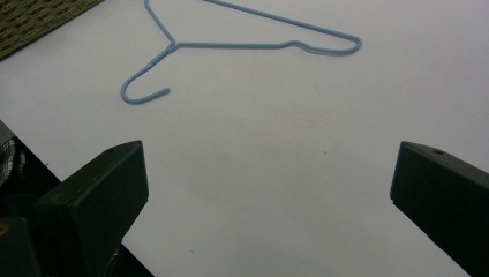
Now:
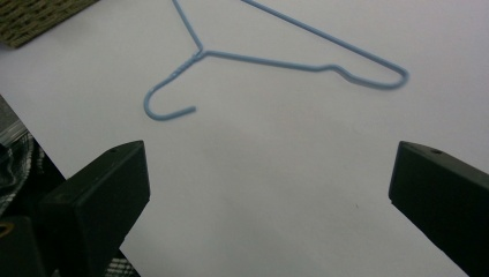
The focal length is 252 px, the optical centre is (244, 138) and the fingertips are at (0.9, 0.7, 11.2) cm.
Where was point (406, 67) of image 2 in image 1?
[358, 35]
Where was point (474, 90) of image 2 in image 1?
[420, 46]
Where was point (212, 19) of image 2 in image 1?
[183, 18]
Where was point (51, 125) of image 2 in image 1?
[31, 120]
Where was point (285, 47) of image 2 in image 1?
[249, 33]
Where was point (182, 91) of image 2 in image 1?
[157, 78]
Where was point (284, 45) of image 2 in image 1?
[248, 31]
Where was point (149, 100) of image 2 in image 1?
[126, 89]
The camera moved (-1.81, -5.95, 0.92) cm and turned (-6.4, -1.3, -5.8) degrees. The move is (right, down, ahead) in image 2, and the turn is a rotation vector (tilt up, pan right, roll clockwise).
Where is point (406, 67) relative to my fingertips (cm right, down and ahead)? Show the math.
In image 1: (358, 35)
Lens distortion: small
With the camera's turn undone = (358, 35) rotated by (6.4, 1.3, 5.8) degrees = (383, 13)
Parallax in y = 13 - 67 = -54 px
Pixels from centre = 13 - 138 = -125 px
Depth = (focal length * move down - pixels from centre * move ahead) / parallax = (252 * (-5.95) - (-125) * 0.92) / (-54) = (-1499.4 - (-115)) / (-54) = -1384.4 / (-54) = 25.6 cm
Right of the camera ~ 16.7 cm
Down from the camera ~ -7.3 cm
Offset = (right, down, depth) - fingertips = (16.7, -7.3, 25.6) - (0.9, 0.7, 11.2) = (15.8, -8.0, 14.4) cm
Between the fingers? no
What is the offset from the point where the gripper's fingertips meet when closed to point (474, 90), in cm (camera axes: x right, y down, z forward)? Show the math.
In image 1: (420, 46)
Lens distortion: small
With the camera's turn undone = (420, 46) rotated by (6.4, 1.3, 5.8) degrees = (447, 31)
Parallax in y = 31 - 90 = -59 px
Pixels from centre = 31 - 138 = -107 px
Depth = (focal length * move down - pixels from centre * move ahead) / parallax = (252 * (-5.95) - (-107) * 0.92) / (-59) = (-1499.4 - (-98.44)) / (-59) = -1400.96 / (-59) = 23.7 cm
Right of the camera ~ 21.9 cm
Down from the camera ~ -4.5 cm
Offset = (right, down, depth) - fingertips = (21.9, -4.5, 23.7) - (0.9, 0.7, 11.2) = (21.0, -5.2, 12.5) cm
Between the fingers? no
